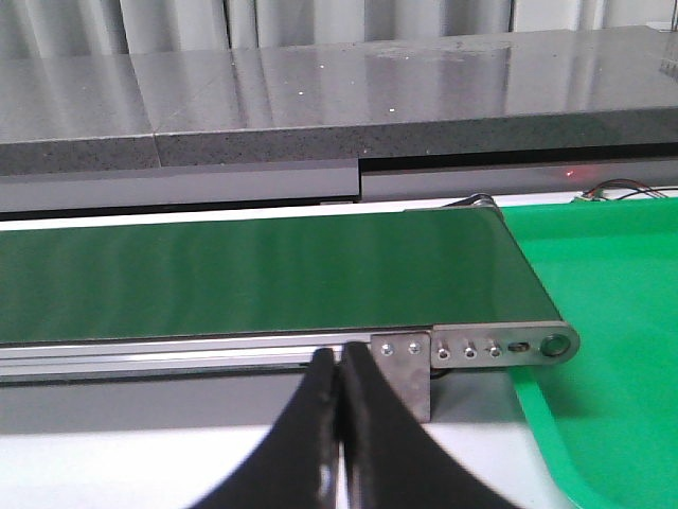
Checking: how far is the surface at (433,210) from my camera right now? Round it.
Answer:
Approximately 42 cm
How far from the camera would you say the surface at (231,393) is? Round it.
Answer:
Approximately 36 cm
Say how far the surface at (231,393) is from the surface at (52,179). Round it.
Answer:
Approximately 40 cm
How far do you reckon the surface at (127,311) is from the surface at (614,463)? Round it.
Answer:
Approximately 29 cm
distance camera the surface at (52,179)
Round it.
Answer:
Approximately 61 cm
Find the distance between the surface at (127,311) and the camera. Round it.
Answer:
Approximately 32 cm
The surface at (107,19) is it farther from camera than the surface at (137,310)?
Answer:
Yes
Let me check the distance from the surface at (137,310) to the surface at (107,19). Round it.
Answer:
Approximately 101 cm
